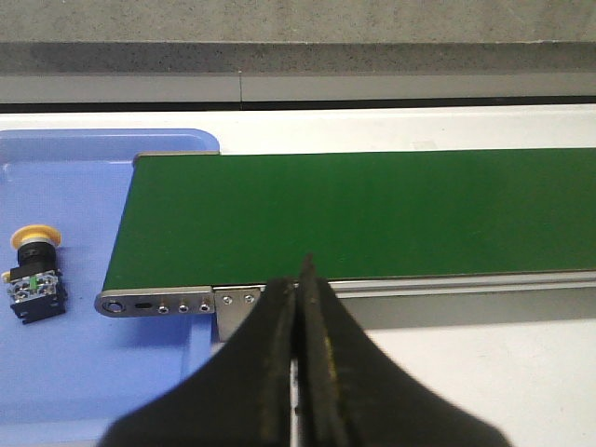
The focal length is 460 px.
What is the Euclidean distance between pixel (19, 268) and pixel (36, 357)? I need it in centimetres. about 7.3 centimetres
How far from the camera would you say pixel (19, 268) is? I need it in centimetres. about 37.4 centimetres
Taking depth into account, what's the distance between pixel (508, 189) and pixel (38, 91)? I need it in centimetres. about 54.8 centimetres
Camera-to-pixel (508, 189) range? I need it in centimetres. about 41.8 centimetres
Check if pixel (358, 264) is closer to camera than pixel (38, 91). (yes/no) yes
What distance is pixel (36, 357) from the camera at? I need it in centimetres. about 35.3 centimetres
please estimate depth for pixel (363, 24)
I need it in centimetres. about 59.2 centimetres
